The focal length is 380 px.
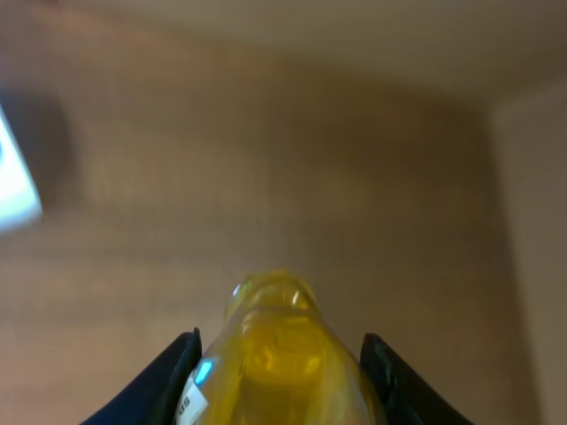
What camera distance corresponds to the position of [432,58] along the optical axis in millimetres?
483

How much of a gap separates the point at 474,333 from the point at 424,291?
11.1cm

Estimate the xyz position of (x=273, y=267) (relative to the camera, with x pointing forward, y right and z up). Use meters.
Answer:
(0.397, -0.010, -0.057)

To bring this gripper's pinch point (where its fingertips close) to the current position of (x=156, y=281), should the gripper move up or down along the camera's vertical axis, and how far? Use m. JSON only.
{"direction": "down", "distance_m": 0.026}

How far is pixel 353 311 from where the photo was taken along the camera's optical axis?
1.438 feet

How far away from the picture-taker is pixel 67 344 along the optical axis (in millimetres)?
294

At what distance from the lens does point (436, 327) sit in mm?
499

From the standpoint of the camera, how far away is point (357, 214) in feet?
1.535

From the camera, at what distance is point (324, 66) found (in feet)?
1.586

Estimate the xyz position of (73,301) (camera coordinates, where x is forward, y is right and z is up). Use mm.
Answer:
(301, -166, -71)

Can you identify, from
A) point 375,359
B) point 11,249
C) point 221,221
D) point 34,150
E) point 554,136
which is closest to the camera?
point 375,359

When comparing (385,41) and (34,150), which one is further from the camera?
(385,41)

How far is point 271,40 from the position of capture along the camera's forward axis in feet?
1.394

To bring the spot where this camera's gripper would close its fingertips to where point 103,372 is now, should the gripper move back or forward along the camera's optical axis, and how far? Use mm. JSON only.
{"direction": "forward", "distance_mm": 207}

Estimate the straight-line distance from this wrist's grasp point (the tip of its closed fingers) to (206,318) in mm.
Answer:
274

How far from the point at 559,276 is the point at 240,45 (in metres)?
0.550

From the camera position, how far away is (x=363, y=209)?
474 millimetres

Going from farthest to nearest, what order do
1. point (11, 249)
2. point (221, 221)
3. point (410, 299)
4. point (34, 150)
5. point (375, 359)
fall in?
point (410, 299), point (221, 221), point (34, 150), point (11, 249), point (375, 359)

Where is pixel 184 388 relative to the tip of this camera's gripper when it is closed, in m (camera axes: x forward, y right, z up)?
(-0.018, -0.019, -0.001)

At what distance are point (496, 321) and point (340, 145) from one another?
14.05 inches

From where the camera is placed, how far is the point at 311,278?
41.8 centimetres

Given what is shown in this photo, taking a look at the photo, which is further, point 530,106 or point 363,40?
point 530,106

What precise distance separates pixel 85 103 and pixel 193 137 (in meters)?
0.098

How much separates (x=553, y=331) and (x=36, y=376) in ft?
2.141

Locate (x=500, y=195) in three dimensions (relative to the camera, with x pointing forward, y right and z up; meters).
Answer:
(0.630, 0.357, 0.028)

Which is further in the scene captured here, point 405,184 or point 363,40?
point 405,184
